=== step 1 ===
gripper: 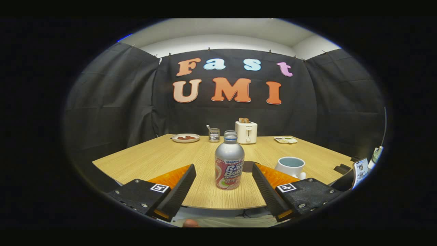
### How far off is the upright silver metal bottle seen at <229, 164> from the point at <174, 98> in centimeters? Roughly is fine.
96

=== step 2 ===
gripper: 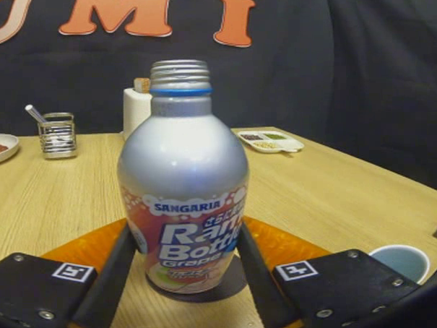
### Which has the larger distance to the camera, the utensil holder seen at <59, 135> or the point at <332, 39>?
point at <332, 39>

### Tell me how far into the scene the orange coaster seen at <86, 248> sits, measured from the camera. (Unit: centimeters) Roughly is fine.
9

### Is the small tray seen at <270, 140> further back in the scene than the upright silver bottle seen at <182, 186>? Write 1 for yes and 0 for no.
1

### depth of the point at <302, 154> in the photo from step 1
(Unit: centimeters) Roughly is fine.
43

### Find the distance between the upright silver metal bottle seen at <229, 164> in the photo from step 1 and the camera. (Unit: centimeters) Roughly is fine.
21

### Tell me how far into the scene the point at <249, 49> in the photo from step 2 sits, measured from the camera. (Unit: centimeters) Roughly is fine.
71

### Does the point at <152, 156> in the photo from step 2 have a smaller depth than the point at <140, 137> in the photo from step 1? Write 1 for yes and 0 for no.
1

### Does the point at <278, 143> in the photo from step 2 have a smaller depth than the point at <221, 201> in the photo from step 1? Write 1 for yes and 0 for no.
0

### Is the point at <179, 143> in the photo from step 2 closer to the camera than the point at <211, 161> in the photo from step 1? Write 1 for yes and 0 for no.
1

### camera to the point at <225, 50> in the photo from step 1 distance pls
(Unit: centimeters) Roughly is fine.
85

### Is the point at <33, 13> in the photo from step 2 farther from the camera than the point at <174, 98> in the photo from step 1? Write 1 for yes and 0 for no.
0

